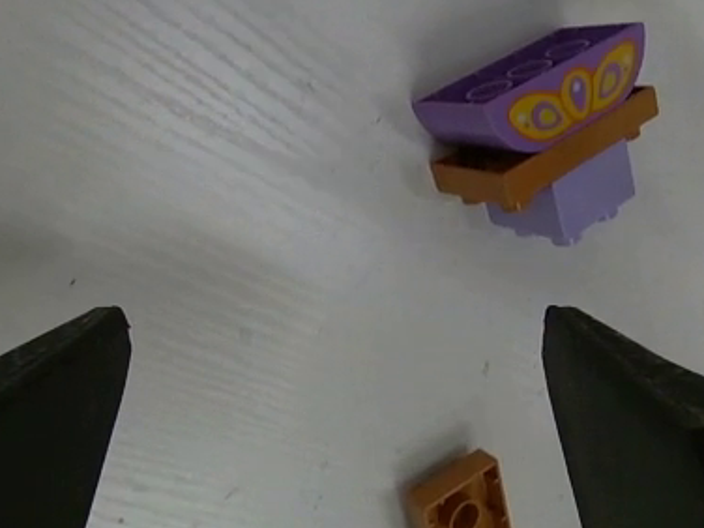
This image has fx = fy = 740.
### Does the TCP fall short of the purple lego near (588, 195) after 9 cm along its heading? Reply YES or NO.
NO

### Left or right of the gripper: the purple lego near (588, 195)?
Relative to my fingers, the purple lego near (588, 195) is on my right.

